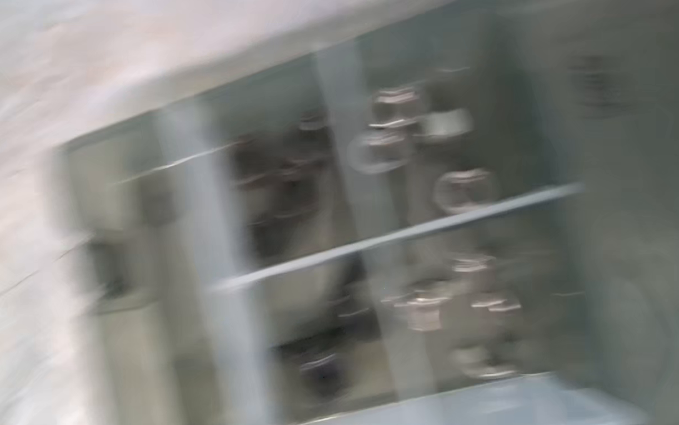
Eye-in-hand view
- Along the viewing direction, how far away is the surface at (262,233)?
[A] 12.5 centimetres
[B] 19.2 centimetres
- B
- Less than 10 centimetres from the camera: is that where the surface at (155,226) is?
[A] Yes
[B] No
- B
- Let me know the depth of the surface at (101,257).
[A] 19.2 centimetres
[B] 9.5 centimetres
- A
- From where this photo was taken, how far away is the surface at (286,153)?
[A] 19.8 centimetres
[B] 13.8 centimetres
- A
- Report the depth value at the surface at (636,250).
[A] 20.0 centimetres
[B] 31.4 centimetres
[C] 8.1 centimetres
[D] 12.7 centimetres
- A
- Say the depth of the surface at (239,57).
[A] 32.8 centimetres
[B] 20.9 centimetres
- B
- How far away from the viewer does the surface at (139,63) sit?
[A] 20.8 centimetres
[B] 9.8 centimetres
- A
